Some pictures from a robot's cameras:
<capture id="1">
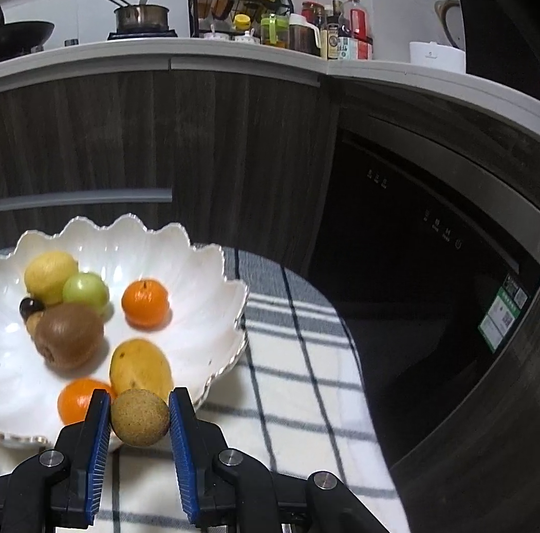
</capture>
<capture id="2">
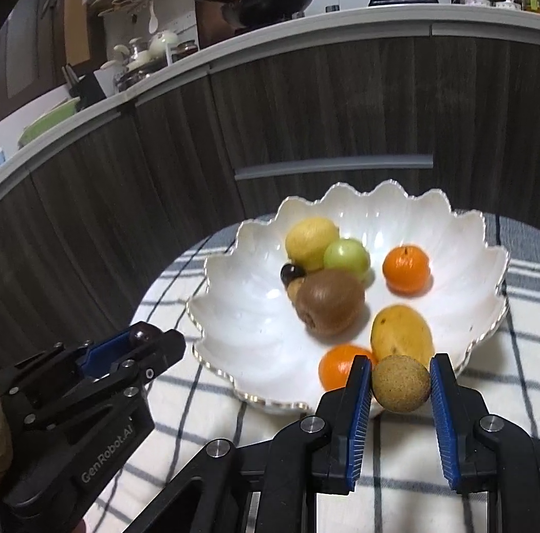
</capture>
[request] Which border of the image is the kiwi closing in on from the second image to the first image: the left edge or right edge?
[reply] left edge
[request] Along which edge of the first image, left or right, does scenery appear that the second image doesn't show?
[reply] right
